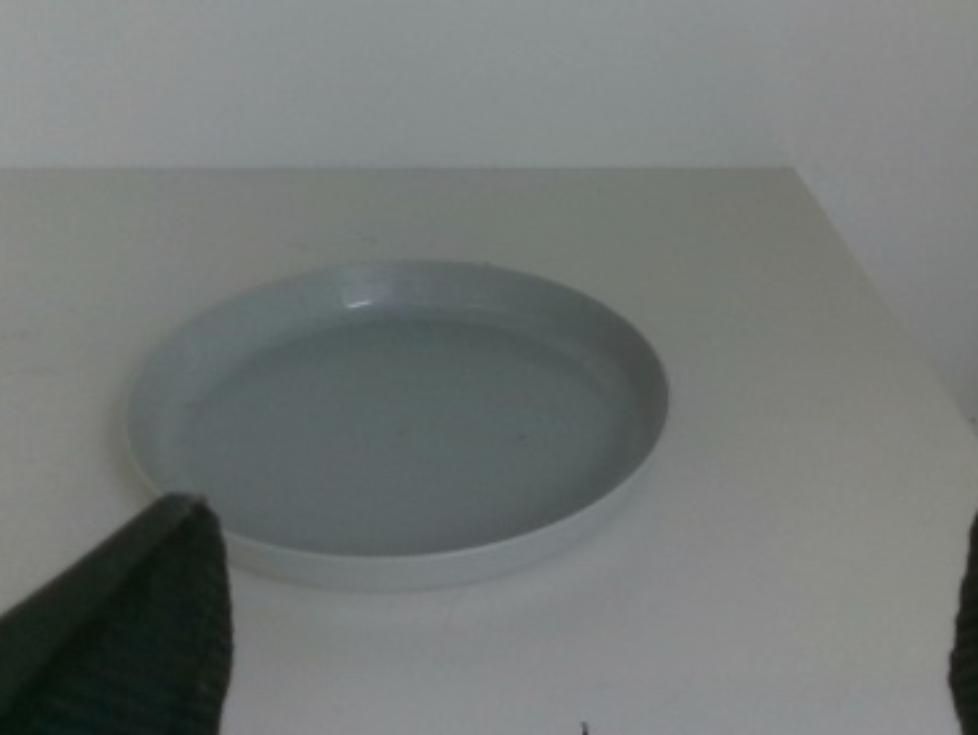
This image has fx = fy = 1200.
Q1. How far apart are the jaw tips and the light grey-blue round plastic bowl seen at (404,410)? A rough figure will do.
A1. About 32 cm.

